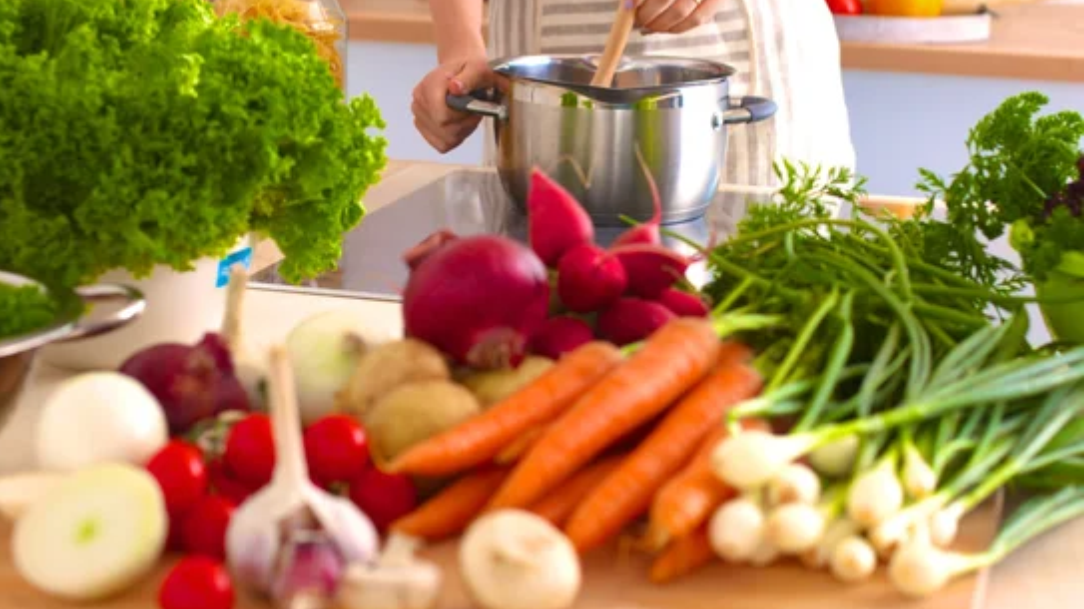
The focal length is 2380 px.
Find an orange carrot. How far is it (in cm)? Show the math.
Location: (510, 416)
Opposite edges: (394, 472), (619, 352)
Apparent size = sqrt((619 - 394)^2 + (472 - 352)^2) = 255 px
True size: about 14.8 cm
Distance from the camera = focal length * true size / apparent size = 2380 * 14.8 / 255 = 138.1 cm
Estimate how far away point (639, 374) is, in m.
1.392
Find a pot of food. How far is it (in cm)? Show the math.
Location: (615, 132)
Opposite edges: (448, 100), (771, 116)
Apparent size = sqrt((771 - 448)^2 + (116 - 100)^2) = 323 px
True size: about 26.2 cm
Distance from the camera = focal length * true size / apparent size = 2380 * 26.2 / 323 = 193.1 cm
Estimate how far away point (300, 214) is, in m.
1.675
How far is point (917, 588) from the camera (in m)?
1.291
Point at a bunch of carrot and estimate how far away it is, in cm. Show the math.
Location: (599, 446)
Opposite edges: (396, 526), (759, 390)
Apparent size = sqrt((759 - 396)^2 + (526 - 390)^2) = 388 px
True size: about 22.4 cm
Distance from the camera = focal length * true size / apparent size = 2380 * 22.4 / 388 = 137.4 cm
